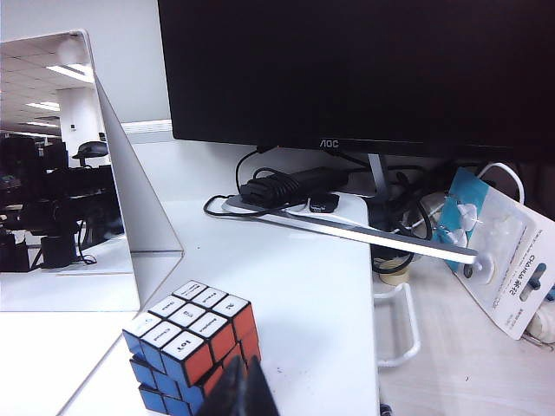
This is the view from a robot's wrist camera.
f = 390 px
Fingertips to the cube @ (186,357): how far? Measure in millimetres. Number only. 129
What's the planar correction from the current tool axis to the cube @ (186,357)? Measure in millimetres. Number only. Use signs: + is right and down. [-44, 96]
